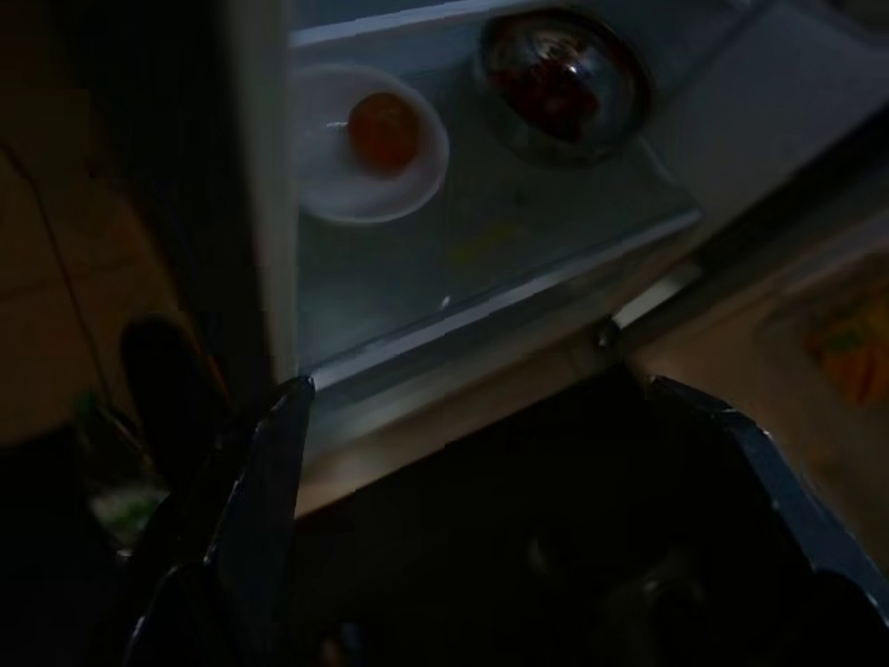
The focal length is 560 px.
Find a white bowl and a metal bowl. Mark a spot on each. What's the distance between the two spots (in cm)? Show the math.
White bowl: pixel (341, 191), depth ≈ 45.9 cm
Metal bowl: pixel (566, 89), depth ≈ 55.9 cm
Offset in the image plane ≈ 24.1 cm
Depth offset = 55.9 − 45.9 = 10.0 cm
Distance = √(offset in the image plane² + depth offset²) = √(24.1² + 10.0²) = 26.1 cm
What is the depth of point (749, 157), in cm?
53.8
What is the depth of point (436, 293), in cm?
49.1
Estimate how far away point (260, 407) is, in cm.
9.2
